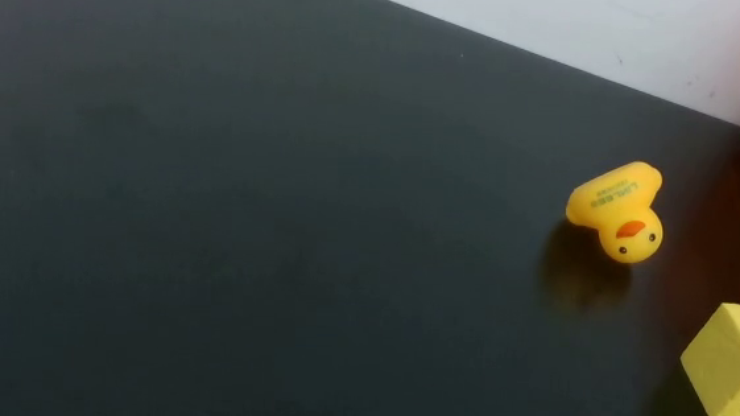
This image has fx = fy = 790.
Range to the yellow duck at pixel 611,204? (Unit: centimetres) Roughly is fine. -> 39 centimetres
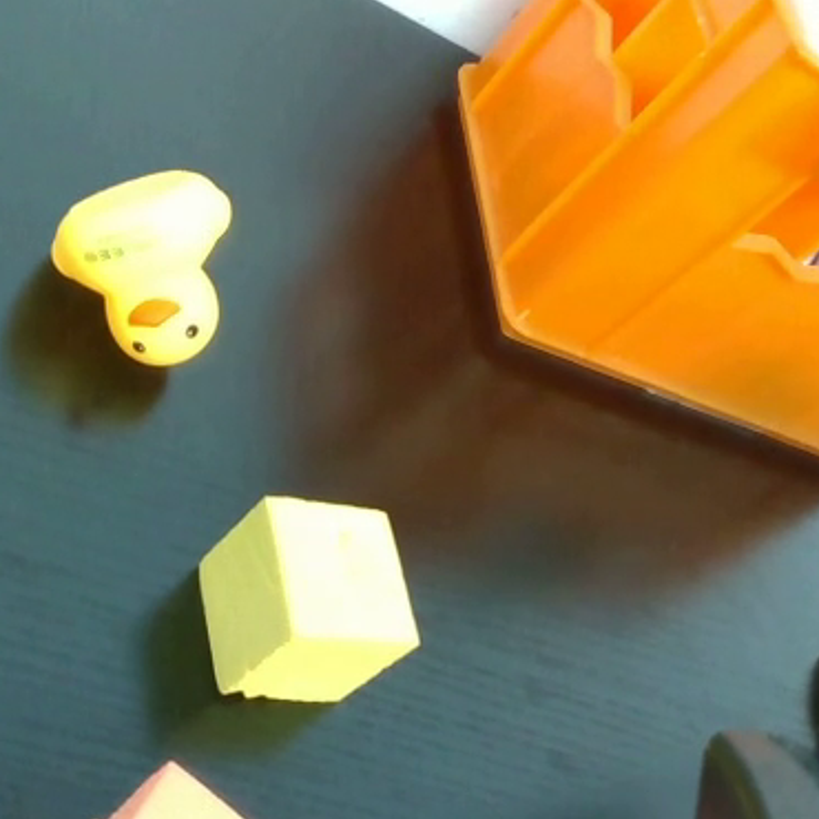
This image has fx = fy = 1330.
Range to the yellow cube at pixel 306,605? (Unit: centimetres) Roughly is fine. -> 30 centimetres
